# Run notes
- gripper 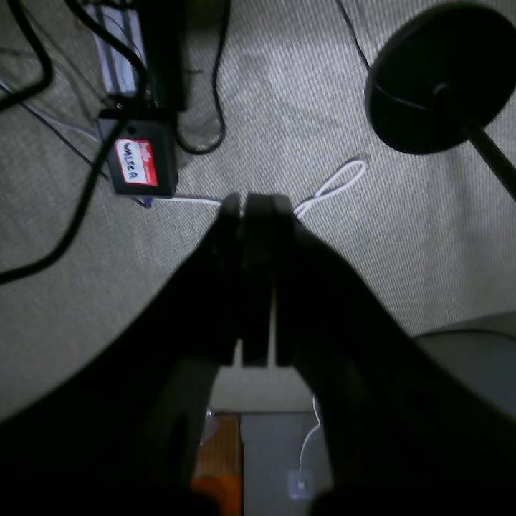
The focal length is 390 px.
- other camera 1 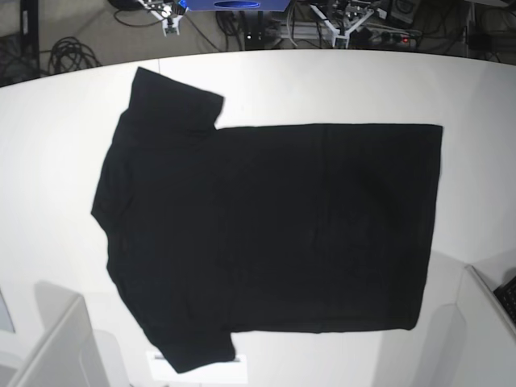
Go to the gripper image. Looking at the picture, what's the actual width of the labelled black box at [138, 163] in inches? About 3.9 inches, judging by the image.
